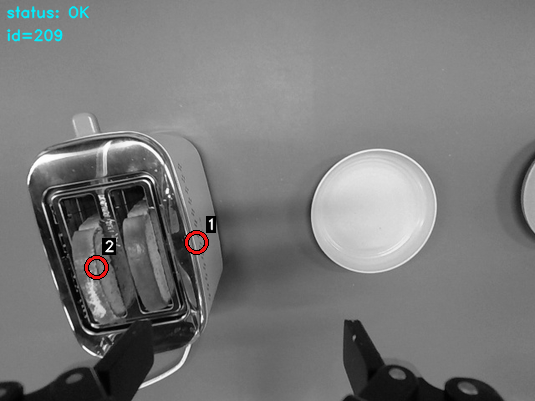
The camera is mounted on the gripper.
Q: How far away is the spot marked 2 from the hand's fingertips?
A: Around 20.5 cm, I'd say.
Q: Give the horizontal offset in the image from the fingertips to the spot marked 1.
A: Roughly 7.2 cm left.
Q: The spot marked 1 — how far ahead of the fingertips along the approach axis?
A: It's 19.7 cm.
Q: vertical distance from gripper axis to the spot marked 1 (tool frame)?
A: A correction of 0.2 cm up.
